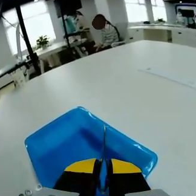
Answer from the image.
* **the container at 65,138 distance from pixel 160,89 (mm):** 267
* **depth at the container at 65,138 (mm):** 225
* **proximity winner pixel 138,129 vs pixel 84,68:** pixel 138,129
